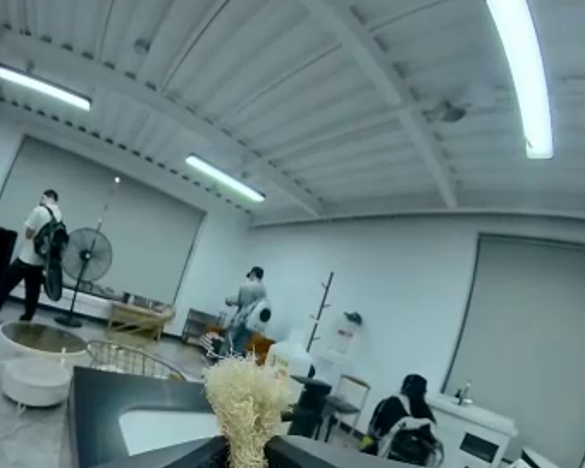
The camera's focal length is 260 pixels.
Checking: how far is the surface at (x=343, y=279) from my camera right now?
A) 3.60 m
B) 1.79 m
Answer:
A)
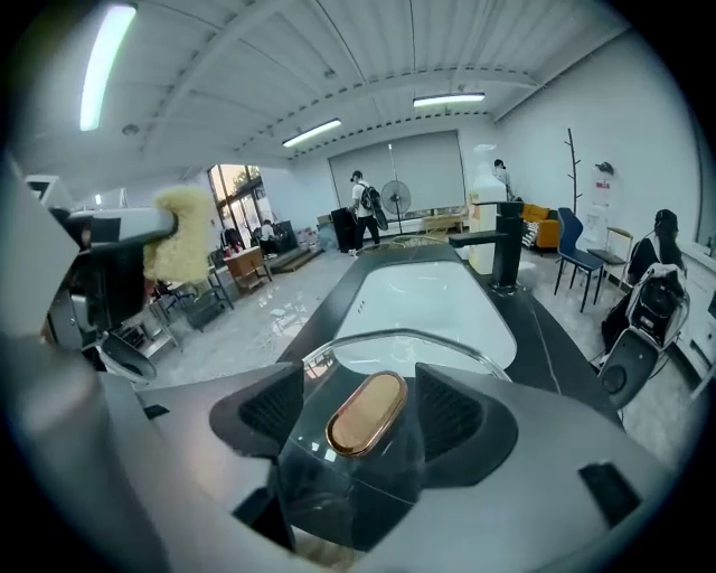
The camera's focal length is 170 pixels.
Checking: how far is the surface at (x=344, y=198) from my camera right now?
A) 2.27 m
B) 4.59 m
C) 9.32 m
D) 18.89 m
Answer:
B)
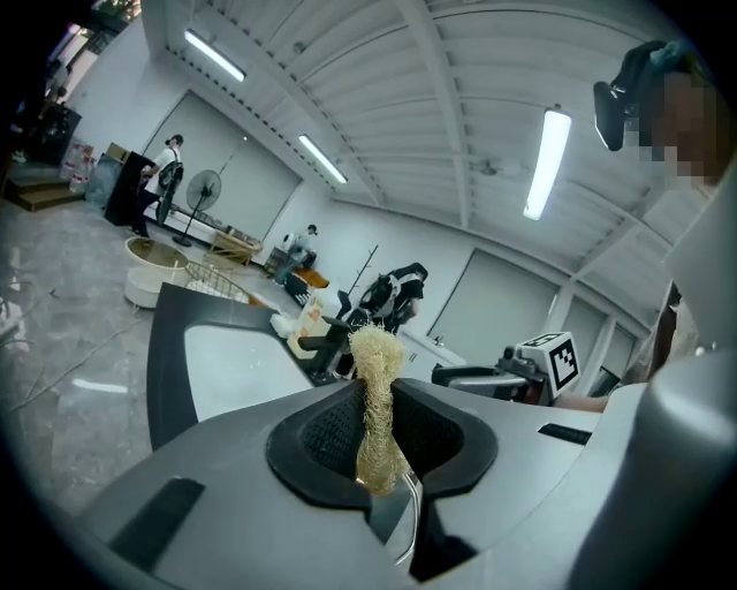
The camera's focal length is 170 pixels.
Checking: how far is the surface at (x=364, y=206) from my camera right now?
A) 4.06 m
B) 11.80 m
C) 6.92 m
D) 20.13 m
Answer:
A)
